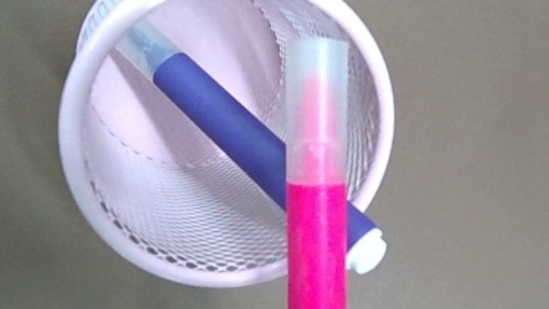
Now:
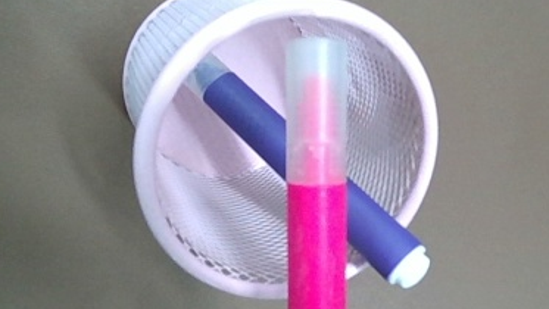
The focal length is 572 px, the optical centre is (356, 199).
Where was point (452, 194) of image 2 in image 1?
[431, 181]
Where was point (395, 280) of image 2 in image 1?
[350, 264]
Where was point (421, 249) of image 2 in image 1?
[377, 232]
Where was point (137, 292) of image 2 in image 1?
[102, 285]
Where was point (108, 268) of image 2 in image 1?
[69, 261]
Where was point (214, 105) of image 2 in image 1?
[166, 88]
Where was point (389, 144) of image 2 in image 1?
[347, 125]
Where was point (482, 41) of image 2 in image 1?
[456, 21]
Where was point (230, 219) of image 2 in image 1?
[187, 207]
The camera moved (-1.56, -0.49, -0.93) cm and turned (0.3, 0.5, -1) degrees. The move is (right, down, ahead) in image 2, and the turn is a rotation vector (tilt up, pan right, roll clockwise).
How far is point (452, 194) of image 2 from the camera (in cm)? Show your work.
In image 1: (431, 181)
Lens distortion: small
Corrected for the turn = (431, 181) rotated by (-0.3, -0.5, 1) degrees = (426, 185)
Shift in x = 426 − 452 = -26 px
Pixels from centre = 426 − 356 = 70 px
Depth = (focal length × move right − pixels from centre × move ahead) ÷ shift = (572 × (-1.56) − 70 × (-0.93)) ÷ (-26) = (-892.32 − (-65.1)) ÷ (-26) = -827.22 ÷ (-26) = 31.8 cm
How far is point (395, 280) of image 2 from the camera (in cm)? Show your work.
In image 1: (350, 264)
Lens distortion: small
Corrected for the turn = (350, 264) rotated by (-0.3, -0.5, 1) degrees = (344, 267)
Shift in x = 344 − 395 = -51 px
Pixels from centre = 344 − 356 = -12 px
Depth = (focal length × move right − pixels from centre × move ahead) ÷ shift = (572 × (-1.56) − (-12) × (-0.93)) ÷ (-51) = (-892.32 − 11.16) ÷ (-51) = -903.48 ÷ (-51) = 17.7 cm
